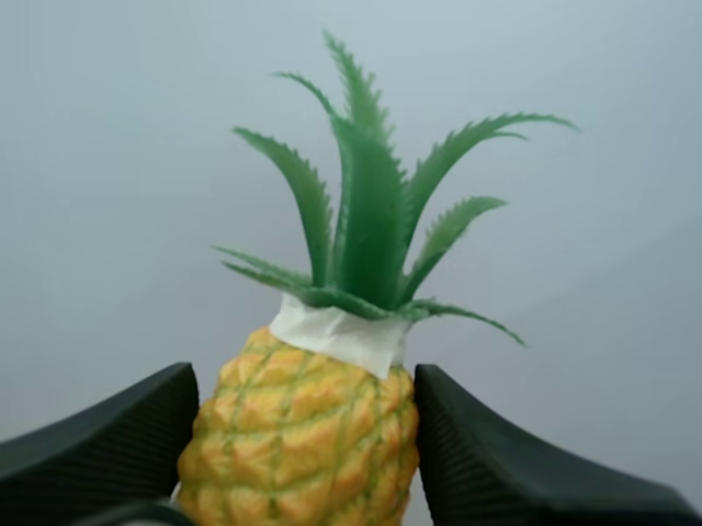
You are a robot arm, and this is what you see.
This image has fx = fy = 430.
Relative to the camera, pixel (436, 275) sits at a depth of 29.5 cm.
The depth of pixel (115, 178) is 30.5 cm.
By my estimate, pixel (4, 159) is 31.1 cm from the camera.
Pixel (20, 102) is at a depth of 29.6 cm.
Measured from the camera, pixel (35, 410) is 39.8 cm away.
